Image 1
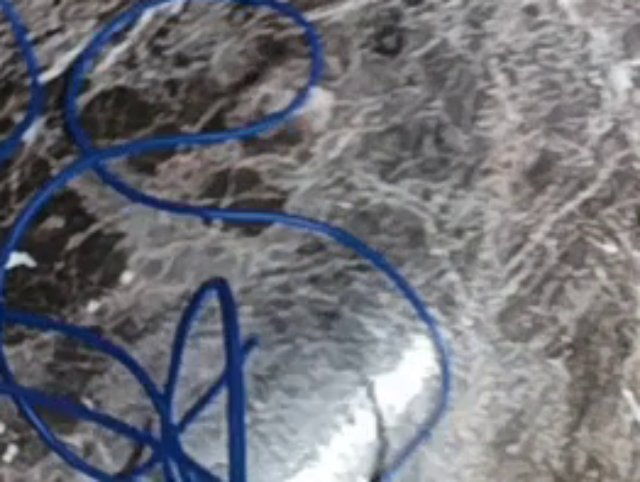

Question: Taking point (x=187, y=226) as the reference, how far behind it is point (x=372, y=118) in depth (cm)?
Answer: 2.6 cm

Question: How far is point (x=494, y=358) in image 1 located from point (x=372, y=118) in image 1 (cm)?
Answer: 6.6 cm

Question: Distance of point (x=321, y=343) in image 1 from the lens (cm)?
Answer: 17.8 cm

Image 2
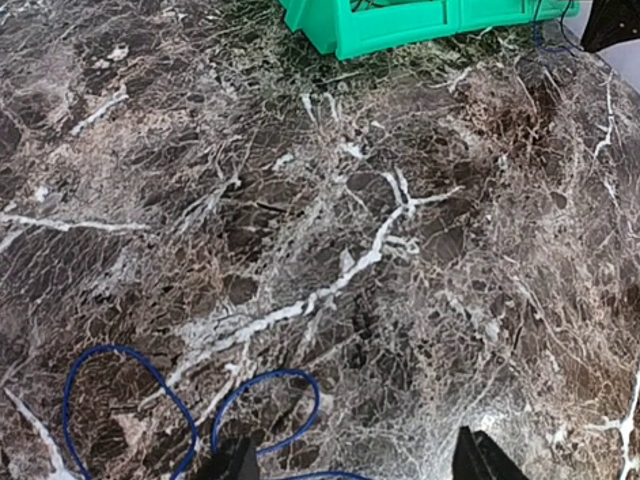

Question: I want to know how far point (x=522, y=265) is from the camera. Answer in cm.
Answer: 28.4 cm

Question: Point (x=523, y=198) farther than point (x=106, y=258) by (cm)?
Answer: 9.9 cm

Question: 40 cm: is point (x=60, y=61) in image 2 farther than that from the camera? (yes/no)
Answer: no

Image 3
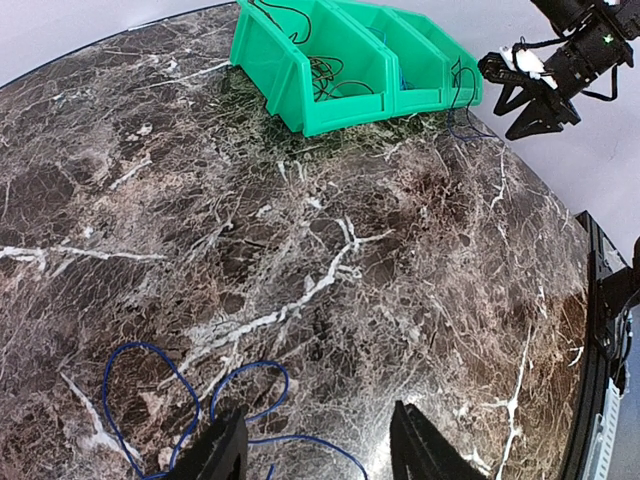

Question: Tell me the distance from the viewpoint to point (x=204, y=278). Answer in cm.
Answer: 22.6 cm

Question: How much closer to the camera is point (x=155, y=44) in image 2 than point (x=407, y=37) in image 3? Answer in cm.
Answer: 12.8 cm

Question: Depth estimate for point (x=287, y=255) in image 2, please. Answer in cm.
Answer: 24.1 cm

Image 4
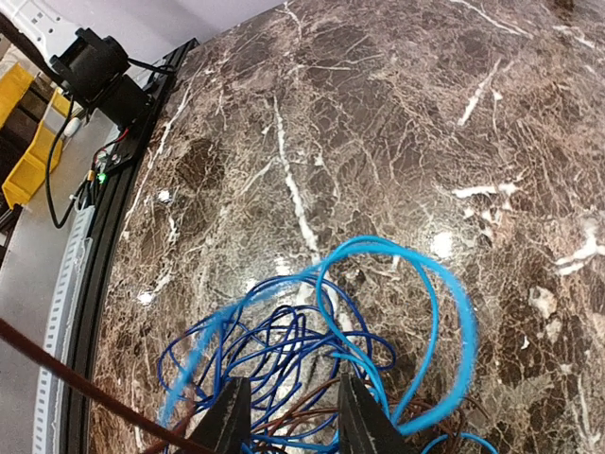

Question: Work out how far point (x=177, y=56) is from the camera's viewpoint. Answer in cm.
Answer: 50.7 cm

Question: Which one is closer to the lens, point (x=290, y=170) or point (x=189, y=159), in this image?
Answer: point (x=290, y=170)

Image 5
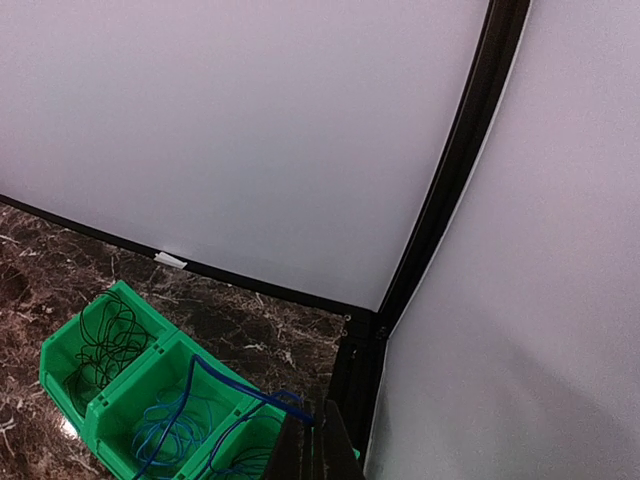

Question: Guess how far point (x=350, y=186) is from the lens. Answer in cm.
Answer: 41.1 cm

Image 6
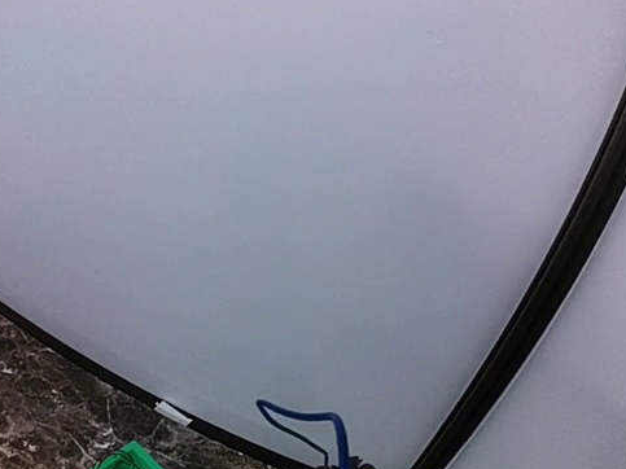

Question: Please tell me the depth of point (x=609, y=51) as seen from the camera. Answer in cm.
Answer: 30.9 cm

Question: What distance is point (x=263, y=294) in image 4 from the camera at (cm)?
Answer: 19.4 cm

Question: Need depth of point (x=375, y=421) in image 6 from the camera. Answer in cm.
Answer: 54.7 cm

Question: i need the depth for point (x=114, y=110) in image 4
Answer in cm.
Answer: 36.9 cm

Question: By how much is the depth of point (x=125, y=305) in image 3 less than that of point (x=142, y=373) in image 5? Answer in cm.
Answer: 12.3 cm

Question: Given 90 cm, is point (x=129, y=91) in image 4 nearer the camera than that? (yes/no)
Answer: yes

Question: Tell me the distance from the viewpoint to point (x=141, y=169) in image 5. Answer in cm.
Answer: 47.5 cm

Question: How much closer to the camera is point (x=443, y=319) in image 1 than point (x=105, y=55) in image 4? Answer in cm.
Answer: 11.3 cm

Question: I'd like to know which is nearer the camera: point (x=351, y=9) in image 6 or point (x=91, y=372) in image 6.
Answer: point (x=351, y=9) in image 6

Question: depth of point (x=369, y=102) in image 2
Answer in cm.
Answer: 30.5 cm

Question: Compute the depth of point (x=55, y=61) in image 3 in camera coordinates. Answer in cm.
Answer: 26.8 cm

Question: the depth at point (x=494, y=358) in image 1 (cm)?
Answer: 20.4 cm

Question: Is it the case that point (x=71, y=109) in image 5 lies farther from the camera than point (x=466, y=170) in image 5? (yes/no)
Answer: yes

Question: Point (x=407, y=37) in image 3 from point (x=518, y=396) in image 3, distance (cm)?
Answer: 45.6 cm

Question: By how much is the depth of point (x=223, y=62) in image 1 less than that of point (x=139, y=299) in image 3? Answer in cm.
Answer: 3.1 cm

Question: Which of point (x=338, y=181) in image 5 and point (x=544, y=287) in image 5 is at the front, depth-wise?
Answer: point (x=544, y=287) in image 5

